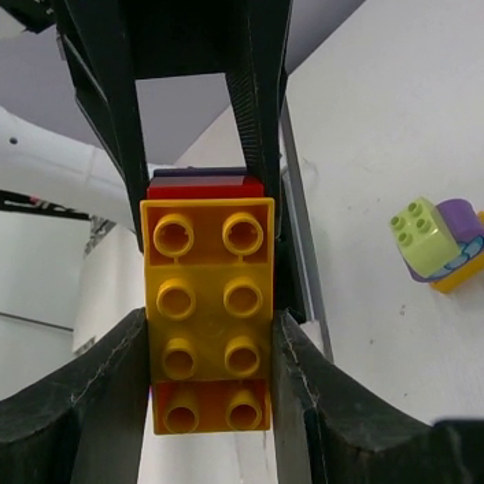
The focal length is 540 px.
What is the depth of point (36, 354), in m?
2.270
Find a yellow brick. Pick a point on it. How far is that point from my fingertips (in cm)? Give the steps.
Where the fingertips would meet: pixel (212, 319), depth ≈ 14.9 cm
Yellow brick: pixel (209, 270), depth ≈ 13.1 cm
Ahead = object depth - fingertip depth = 13.1 - 14.9 = -1.8 cm
Right of the fingertips ≈ 0.0 cm
Down from the fingertips ≈ -1.4 cm
Distance = √(ahead² + right² + down²) = √((-1.8)² + 0.0² + (-1.4)²) = 2.3 cm
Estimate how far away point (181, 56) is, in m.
0.169
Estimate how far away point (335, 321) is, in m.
0.519
